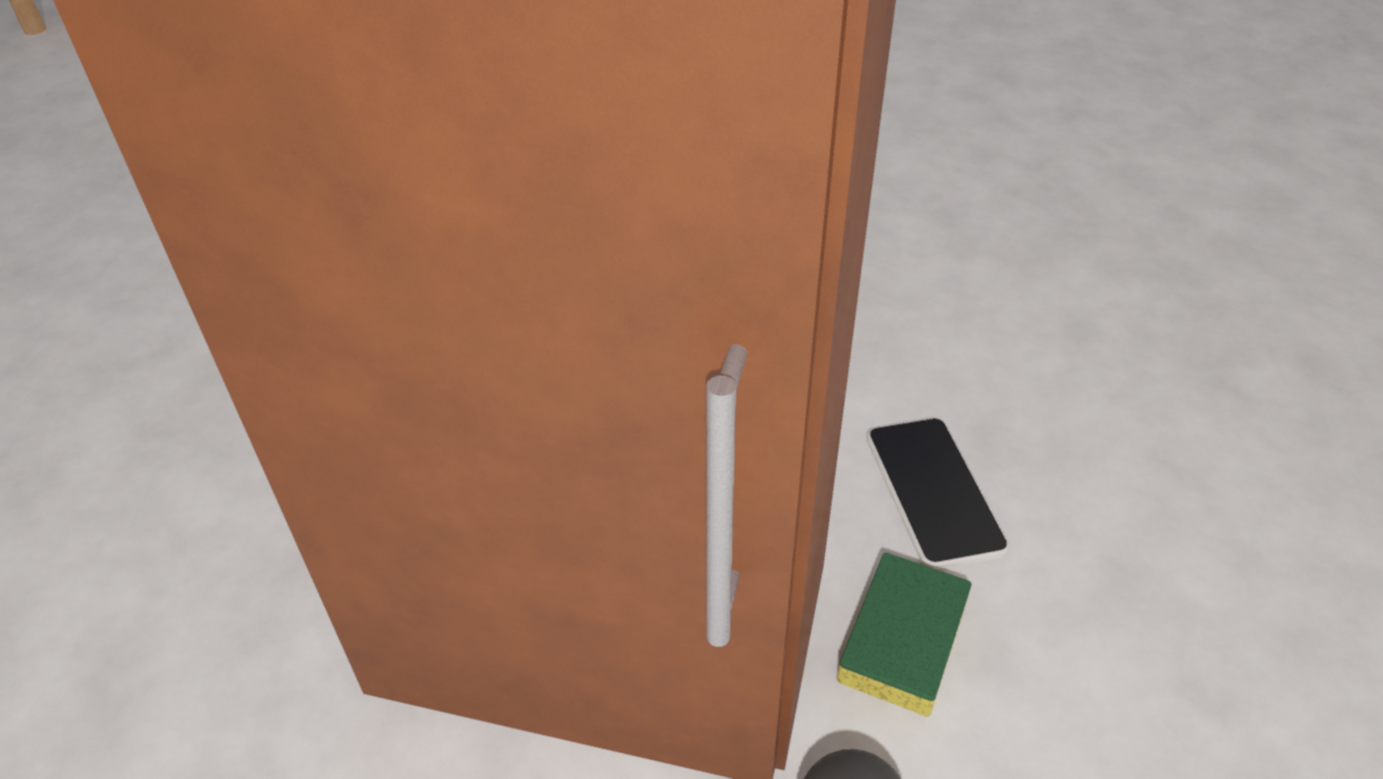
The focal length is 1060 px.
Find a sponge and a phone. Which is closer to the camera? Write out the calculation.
Sponge: at (904, 634), depth ≈ 72.6 cm
Phone: at (936, 494), depth ≈ 83.7 cm
Depths: 72.6 < 83.7
Answer: sponge
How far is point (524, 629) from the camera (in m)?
0.611
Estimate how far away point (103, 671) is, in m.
0.743
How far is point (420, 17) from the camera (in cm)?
35.1
